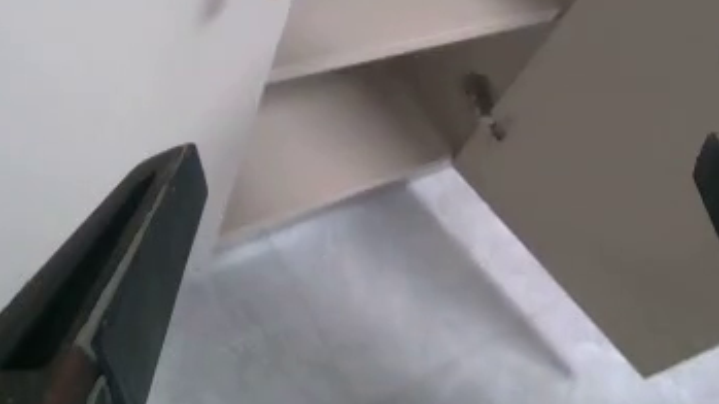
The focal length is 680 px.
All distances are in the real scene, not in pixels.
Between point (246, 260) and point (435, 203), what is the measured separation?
0.320 m

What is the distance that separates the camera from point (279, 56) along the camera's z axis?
1.808ft

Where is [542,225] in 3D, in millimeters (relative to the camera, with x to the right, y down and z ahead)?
(246, 32, 887)

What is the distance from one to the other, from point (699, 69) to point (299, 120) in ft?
1.568

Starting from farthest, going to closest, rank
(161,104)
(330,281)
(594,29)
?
1. (330,281)
2. (594,29)
3. (161,104)

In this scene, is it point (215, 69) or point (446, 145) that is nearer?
point (215, 69)

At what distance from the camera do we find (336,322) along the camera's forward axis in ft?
2.984

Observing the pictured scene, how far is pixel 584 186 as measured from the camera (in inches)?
31.81

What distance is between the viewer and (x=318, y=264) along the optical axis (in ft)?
3.087

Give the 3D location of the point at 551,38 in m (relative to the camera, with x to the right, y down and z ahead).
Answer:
(0.219, -0.187, 0.752)

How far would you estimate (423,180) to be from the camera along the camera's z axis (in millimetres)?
1074

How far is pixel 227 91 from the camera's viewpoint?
0.466m

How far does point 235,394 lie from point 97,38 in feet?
1.885

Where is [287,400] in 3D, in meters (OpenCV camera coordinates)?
(-0.087, 0.244, 0.837)

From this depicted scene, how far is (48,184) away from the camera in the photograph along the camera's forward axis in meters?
0.435

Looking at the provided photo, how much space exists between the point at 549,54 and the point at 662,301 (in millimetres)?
333

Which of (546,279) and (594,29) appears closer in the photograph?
(594,29)

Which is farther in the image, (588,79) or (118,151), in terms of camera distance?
(588,79)

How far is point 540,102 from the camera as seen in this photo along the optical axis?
0.799 m

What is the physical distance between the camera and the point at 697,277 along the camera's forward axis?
75.1 centimetres

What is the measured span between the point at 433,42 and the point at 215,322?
44.7 centimetres

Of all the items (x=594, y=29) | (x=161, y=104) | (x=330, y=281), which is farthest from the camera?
(x=330, y=281)

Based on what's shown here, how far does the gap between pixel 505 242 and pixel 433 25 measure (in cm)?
51.5
